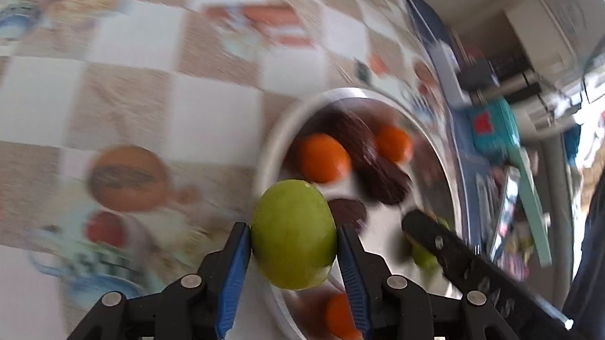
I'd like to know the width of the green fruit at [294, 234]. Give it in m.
0.035 m
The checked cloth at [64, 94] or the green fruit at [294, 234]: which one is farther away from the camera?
the checked cloth
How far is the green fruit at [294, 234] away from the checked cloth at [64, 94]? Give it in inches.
6.4 in
